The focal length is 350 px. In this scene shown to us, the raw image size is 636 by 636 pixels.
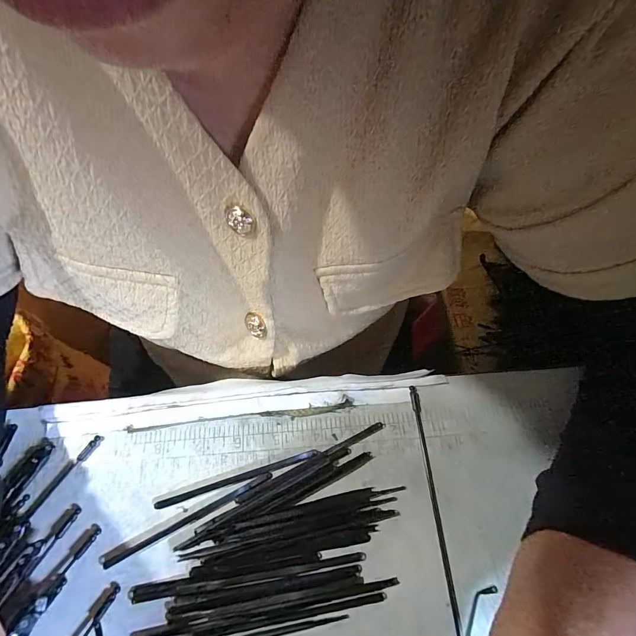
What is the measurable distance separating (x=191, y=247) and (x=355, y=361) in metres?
0.225

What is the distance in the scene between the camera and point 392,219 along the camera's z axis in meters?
0.194

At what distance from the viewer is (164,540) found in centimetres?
20.3

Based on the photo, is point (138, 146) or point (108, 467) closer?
point (138, 146)

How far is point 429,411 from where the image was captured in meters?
0.235

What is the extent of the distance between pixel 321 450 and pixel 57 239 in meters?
0.191

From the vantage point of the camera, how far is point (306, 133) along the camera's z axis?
166 millimetres

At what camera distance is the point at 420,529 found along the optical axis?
20.6 centimetres

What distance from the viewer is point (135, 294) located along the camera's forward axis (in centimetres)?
20.6

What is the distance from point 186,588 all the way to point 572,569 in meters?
0.186

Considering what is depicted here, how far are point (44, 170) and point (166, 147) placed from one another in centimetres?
5.4

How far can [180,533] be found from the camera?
205mm

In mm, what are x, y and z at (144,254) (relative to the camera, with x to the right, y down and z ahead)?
(-92, -34, 189)

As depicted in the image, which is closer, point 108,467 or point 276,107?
point 276,107

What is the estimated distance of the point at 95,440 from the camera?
0.746 ft

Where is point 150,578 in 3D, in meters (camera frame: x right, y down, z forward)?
(-0.093, 0.144, 0.196)

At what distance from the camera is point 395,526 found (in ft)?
0.680

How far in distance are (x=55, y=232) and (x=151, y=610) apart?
0.206 m

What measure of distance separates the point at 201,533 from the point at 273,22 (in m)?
0.259

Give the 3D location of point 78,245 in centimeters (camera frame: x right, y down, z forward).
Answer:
(-12.5, -3.8, 18.5)

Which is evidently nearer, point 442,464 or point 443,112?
point 443,112
